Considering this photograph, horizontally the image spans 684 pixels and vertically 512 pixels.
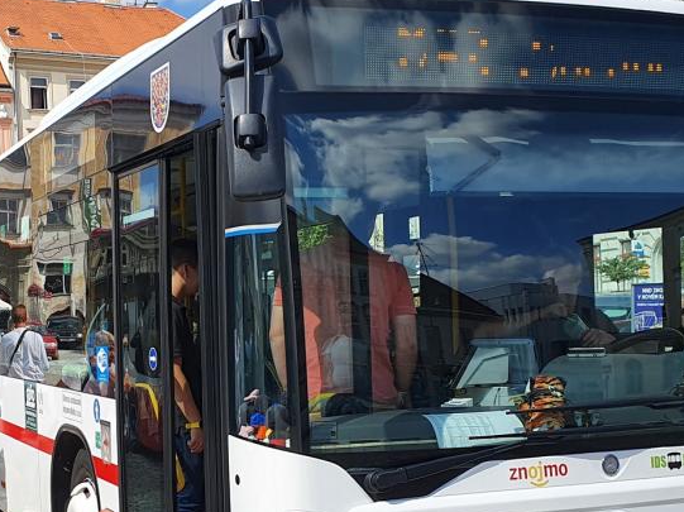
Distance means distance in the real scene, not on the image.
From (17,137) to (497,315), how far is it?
5188 centimetres

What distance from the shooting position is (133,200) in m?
6.10

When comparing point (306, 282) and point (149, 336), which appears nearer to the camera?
point (306, 282)

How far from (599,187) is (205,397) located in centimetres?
181

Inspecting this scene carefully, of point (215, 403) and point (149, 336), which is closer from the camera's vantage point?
point (215, 403)

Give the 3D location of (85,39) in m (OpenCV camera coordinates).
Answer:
(-12.73, -10.73, 61.01)

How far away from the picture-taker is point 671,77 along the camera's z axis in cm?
540

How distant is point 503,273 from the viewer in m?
4.92

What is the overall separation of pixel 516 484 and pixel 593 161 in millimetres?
1360

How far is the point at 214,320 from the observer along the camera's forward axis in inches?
194

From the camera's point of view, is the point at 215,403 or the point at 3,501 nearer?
the point at 215,403

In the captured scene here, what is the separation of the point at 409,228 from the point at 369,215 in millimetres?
173

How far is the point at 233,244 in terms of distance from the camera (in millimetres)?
4793

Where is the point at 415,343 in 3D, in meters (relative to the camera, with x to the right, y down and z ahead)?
(0.27, 0.33, 4.73)

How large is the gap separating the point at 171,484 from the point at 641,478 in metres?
2.06

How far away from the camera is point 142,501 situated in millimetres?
6083

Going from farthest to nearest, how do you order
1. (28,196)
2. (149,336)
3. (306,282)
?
1. (28,196)
2. (149,336)
3. (306,282)

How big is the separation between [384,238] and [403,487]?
93 centimetres

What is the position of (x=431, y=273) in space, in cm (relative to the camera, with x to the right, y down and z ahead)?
(34, 7, 479)

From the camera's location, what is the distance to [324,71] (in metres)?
4.79

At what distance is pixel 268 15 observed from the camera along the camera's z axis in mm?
4793

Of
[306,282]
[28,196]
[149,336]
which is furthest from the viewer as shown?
[28,196]

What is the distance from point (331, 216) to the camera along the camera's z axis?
15.2 ft
